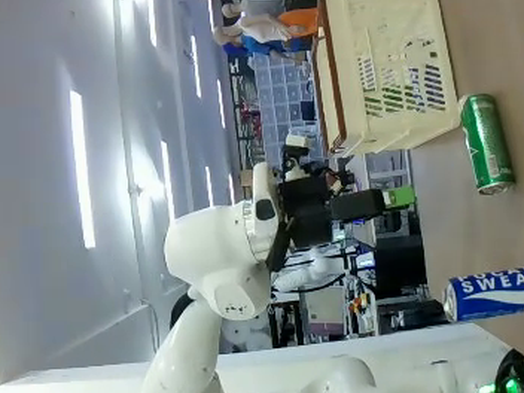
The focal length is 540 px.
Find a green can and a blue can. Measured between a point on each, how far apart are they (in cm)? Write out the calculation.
Green can: at (487, 149), depth ≈ 63.6 cm
Blue can: at (481, 295), depth ≈ 55.8 cm
Gap across the image ≈ 18.2 cm
Depth gap = 63.6 - 55.8 = 7.8 cm
Distance = √(gap across the image² + depth gap²) = √(18.2² + 7.8²) = 19.8 cm
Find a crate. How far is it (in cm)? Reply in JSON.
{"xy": [381, 57], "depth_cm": 80.4}
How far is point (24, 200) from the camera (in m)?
2.760
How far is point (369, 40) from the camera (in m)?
0.801
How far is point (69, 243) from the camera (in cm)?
322.2
